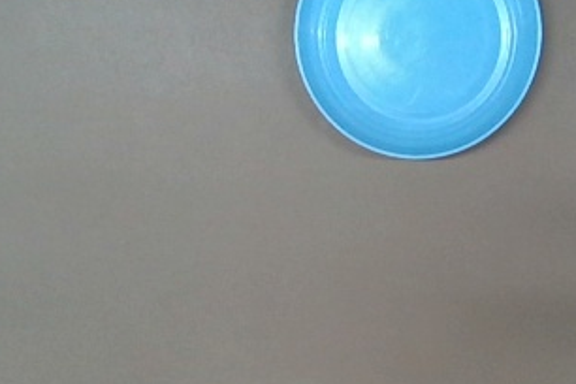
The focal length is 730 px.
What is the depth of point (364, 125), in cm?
61.2
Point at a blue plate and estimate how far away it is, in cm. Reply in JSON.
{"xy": [416, 29], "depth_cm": 60.7}
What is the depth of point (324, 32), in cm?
60.6
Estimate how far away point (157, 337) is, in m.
0.660
